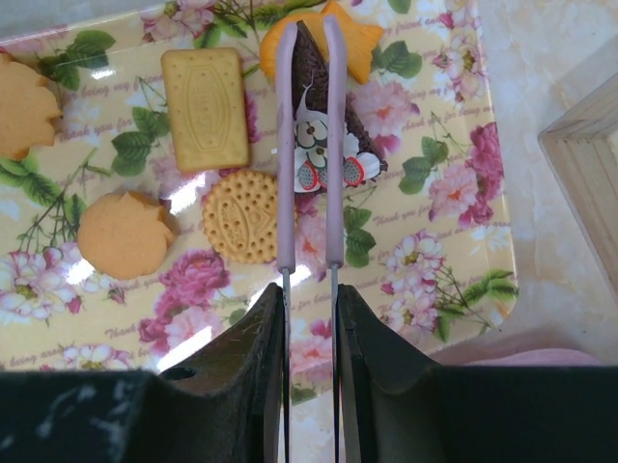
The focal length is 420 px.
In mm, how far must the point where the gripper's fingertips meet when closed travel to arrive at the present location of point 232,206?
80

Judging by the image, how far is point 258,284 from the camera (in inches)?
9.12

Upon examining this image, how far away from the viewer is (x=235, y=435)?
0.061 meters

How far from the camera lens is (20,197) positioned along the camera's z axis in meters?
0.204

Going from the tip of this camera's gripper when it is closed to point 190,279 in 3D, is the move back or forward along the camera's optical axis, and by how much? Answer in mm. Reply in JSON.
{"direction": "forward", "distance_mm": 76}

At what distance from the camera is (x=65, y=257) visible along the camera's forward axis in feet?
0.697

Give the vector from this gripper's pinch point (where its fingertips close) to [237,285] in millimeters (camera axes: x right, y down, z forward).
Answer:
(-41, 8, 81)

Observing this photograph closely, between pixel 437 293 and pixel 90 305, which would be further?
pixel 437 293

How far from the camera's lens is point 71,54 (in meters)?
0.192

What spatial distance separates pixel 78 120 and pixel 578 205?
11.33 inches

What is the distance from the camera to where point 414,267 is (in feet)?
0.814

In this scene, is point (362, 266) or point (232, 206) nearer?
point (232, 206)

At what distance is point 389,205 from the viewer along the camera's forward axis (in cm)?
23.6

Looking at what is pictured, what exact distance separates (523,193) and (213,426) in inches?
10.17

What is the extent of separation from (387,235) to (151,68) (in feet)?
0.493

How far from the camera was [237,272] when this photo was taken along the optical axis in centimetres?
22.8

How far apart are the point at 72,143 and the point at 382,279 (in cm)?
17.7

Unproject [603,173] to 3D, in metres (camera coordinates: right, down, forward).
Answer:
(0.160, -0.032, 0.218)

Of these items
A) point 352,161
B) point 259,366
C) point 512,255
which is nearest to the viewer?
point 259,366

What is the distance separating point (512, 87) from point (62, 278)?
269mm

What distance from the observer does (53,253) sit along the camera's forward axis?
211 mm

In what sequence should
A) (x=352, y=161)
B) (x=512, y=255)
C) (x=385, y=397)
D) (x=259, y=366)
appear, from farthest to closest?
(x=512, y=255), (x=352, y=161), (x=259, y=366), (x=385, y=397)

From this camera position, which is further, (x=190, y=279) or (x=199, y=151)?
(x=190, y=279)

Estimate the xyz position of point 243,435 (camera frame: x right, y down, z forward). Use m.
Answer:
(-0.011, 0.033, 0.068)

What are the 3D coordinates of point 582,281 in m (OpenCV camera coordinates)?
(0.190, 0.034, 0.278)

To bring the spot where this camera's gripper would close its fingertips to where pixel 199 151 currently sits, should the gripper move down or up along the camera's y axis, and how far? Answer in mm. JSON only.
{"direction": "up", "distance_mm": 60}

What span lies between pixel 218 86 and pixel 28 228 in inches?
4.55
